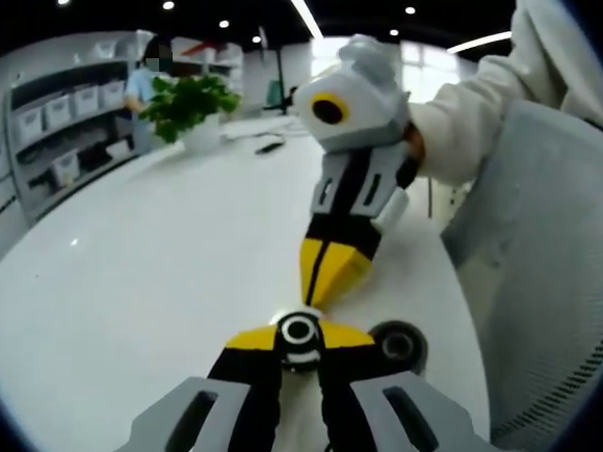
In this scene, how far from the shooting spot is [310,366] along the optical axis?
10.9 cm

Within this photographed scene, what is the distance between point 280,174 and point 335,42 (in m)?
5.273

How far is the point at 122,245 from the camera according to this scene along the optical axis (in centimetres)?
23.3

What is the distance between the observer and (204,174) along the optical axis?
45.8 centimetres

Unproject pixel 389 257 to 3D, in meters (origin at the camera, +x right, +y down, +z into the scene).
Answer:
(0.084, 0.030, 0.199)

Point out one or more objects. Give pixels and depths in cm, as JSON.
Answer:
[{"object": "wheel", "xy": [298, 330], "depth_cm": 12.1}]

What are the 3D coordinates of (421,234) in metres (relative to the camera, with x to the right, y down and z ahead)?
(0.136, 0.010, 0.224)

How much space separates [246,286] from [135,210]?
314mm

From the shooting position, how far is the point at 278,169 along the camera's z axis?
42.8 centimetres

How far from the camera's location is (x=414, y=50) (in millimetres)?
3285

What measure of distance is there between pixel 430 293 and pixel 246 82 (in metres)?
5.438

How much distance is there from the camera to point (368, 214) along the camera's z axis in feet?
0.444

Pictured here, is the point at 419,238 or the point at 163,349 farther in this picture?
the point at 419,238

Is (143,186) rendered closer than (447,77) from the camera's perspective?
Yes

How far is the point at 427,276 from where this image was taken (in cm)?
17.1

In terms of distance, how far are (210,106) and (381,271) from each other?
665 mm

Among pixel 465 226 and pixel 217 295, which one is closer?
pixel 217 295

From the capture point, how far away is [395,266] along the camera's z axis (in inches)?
7.35
